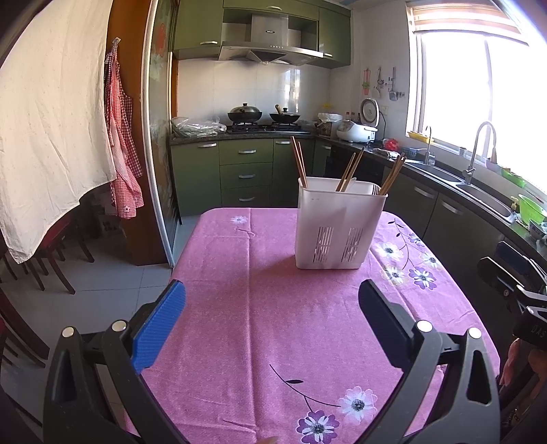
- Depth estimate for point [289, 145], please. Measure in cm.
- Approximately 177.5 centimetres.
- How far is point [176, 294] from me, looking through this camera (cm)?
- It's about 9.4 centimetres away.
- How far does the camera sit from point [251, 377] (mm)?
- Approximately 204 millimetres.
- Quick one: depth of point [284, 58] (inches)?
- About 65.3 inches.
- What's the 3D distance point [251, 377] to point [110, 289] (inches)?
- Around 56.7 inches, point to point.
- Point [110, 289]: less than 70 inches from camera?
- yes
